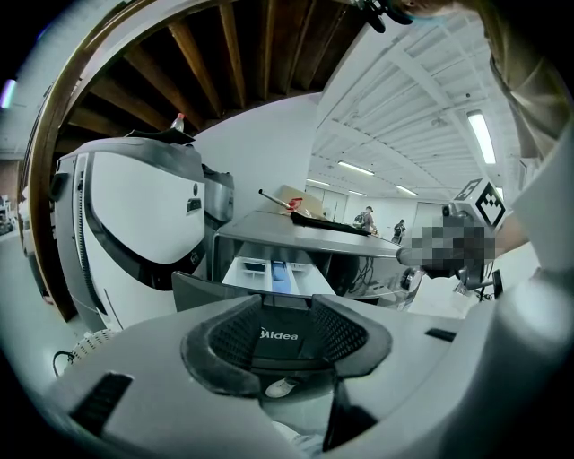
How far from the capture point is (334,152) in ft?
10.43

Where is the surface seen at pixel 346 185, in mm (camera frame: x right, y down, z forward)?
(2159, -1634, 4602)

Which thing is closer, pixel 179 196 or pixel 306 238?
pixel 306 238

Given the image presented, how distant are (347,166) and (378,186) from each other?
76.82 inches

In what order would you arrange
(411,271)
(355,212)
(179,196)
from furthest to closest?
(355,212)
(179,196)
(411,271)

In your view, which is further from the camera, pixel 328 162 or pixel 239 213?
pixel 328 162

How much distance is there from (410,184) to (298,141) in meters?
4.56

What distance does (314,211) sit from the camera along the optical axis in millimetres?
1574

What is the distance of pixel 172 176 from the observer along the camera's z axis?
0.33 metres

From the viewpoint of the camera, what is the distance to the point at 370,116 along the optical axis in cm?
154.8

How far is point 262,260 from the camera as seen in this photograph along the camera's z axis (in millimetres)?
239

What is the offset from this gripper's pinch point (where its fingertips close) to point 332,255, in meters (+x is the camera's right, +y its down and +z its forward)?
(0.071, -0.006, 0.121)

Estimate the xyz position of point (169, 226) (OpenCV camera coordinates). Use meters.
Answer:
(-0.374, -0.010, 0.347)

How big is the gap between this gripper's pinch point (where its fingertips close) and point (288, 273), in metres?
0.12

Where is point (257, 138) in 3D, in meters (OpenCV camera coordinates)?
(-0.339, -1.040, 1.355)

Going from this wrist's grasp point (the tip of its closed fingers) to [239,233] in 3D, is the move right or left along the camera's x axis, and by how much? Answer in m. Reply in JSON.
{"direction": "left", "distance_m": 0.091}

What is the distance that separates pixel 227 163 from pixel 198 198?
1.06 meters

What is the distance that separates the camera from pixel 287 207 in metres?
1.02

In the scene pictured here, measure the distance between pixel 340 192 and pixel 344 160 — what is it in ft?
4.51

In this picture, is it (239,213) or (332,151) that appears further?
(332,151)

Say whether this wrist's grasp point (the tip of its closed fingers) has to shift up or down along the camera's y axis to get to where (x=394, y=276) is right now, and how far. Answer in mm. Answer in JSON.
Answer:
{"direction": "down", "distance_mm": 61}

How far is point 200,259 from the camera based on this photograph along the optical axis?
59.3 cm

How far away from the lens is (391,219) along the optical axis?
4.63 metres

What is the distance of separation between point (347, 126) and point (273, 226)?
2815mm

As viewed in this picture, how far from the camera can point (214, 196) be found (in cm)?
96.4

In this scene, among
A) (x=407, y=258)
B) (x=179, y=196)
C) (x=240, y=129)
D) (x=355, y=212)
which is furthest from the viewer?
(x=355, y=212)

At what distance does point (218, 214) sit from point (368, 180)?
494.9 cm
